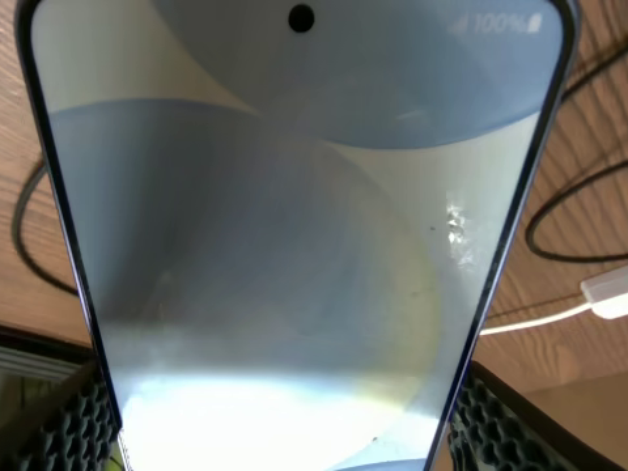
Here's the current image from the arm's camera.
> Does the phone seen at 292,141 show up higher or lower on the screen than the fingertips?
Higher.
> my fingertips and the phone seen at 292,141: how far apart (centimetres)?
5.8 centimetres.
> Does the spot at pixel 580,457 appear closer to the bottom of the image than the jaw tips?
Yes.
